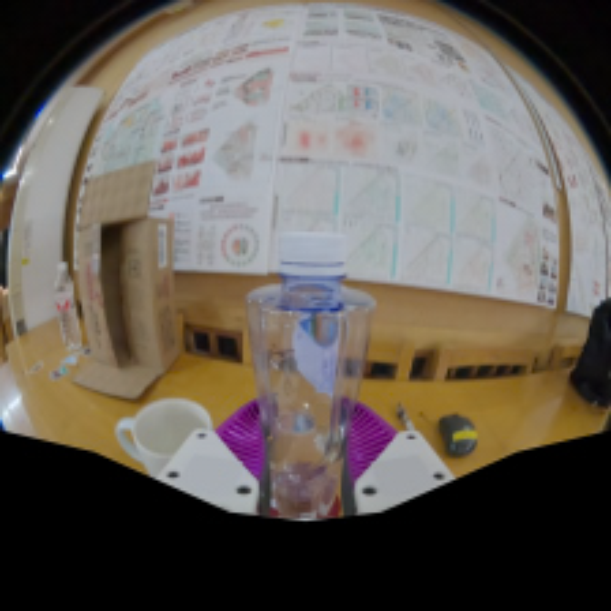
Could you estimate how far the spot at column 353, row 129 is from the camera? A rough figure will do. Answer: Seen from the camera, the spot at column 353, row 129 lies at a depth of 39 centimeters.
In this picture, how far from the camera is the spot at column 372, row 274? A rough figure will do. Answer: Seen from the camera, the spot at column 372, row 274 lies at a depth of 45 centimeters.
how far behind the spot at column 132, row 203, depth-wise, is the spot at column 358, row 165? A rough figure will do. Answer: Taking the spot at column 132, row 203 as the reference, the spot at column 358, row 165 is farther away by 10 centimeters.
